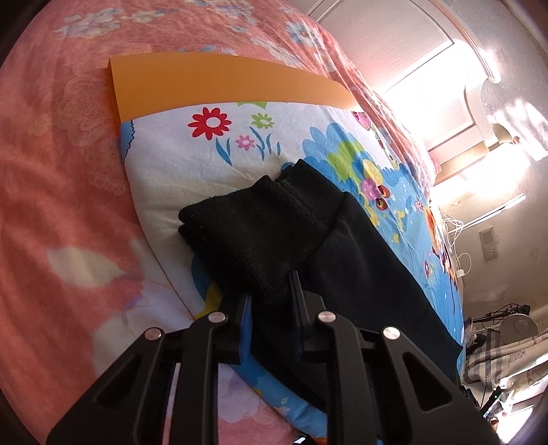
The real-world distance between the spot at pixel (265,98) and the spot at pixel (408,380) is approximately 29 centimeters.
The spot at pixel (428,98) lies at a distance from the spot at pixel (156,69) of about 93 centimeters.
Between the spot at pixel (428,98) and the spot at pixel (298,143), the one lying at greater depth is the spot at pixel (428,98).
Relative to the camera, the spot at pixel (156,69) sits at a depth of 16 centimeters.
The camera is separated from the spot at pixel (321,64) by 49 centimeters.
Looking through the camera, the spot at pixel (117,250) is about 11 centimeters away.
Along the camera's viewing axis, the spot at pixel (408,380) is 4 centimeters out.
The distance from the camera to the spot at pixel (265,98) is 23 centimeters.
